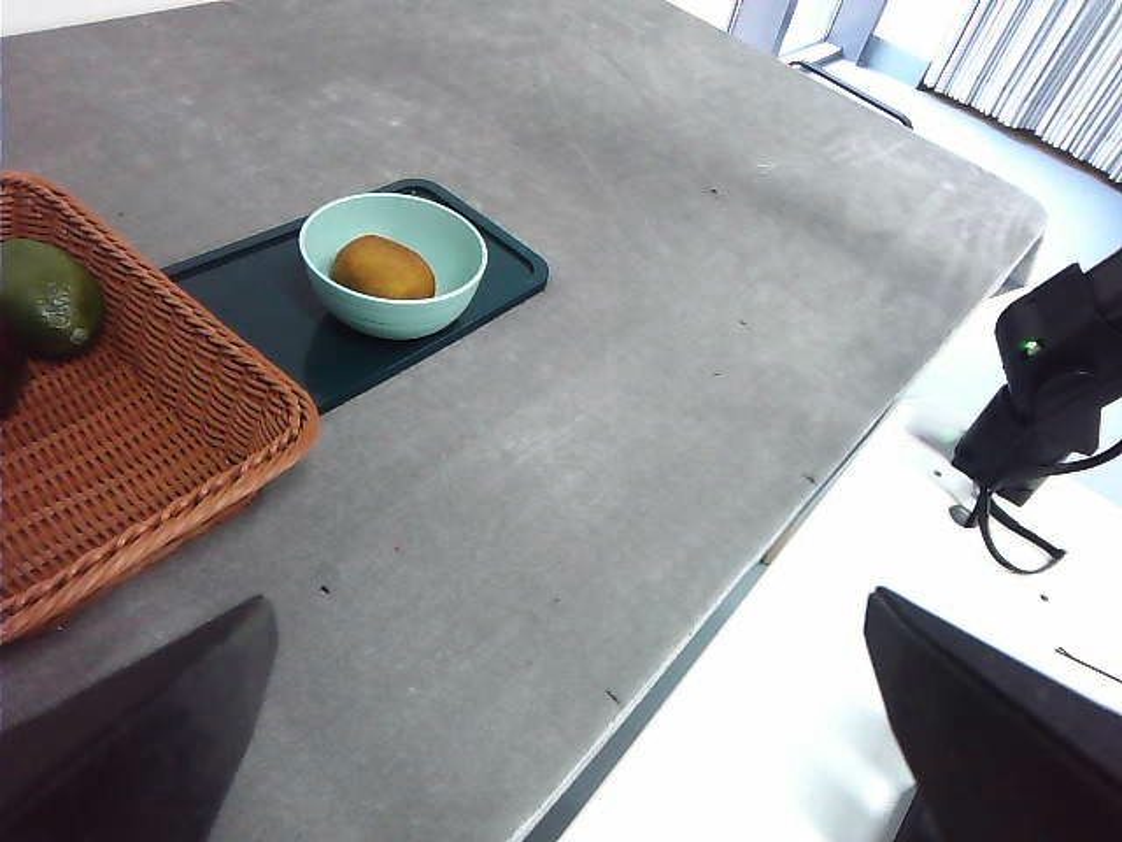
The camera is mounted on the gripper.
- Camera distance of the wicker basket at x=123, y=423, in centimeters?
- Its depth is about 44.5 centimeters.
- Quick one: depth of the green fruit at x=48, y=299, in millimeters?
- Somewhere near 432 millimeters.
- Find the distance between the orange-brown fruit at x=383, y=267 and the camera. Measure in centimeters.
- It's 52.8 centimeters away.
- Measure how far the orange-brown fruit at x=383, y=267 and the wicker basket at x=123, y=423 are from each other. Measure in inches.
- Approximately 7.1 inches.
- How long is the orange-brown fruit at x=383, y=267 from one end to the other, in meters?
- 0.069 meters.
